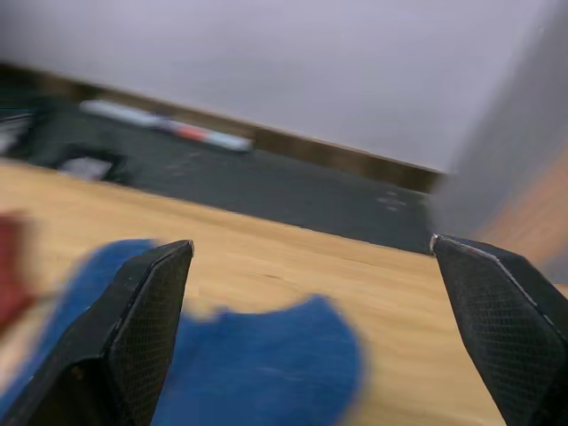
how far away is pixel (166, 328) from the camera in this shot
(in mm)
81 mm

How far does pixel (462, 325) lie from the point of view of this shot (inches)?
3.5 in

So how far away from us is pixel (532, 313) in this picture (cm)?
6.2 cm

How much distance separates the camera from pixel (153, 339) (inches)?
2.8 in

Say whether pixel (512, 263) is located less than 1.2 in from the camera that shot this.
no

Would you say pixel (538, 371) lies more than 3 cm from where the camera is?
yes

